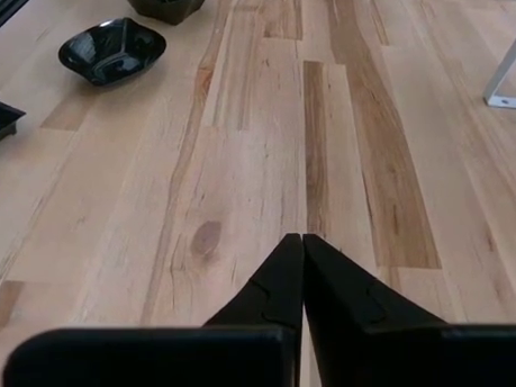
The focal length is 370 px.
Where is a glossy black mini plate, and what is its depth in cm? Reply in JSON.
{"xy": [110, 53], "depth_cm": 34.7}
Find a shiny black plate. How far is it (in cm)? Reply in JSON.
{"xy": [165, 0], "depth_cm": 38.7}
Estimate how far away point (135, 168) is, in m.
0.269
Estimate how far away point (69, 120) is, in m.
0.295
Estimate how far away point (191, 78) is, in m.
0.344
